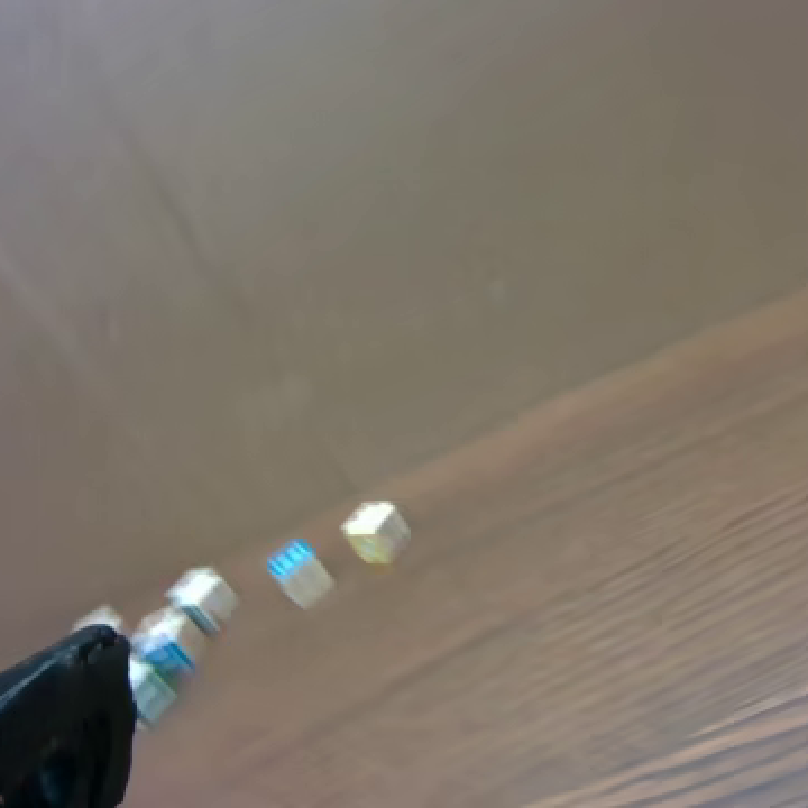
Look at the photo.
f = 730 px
fingertips to the cream cube at x=375, y=530 along approach axis (meters) ... 0.359
hand lateral shift for the cream cube at x=375, y=530 (meters; use signs: + is right) ... -0.099
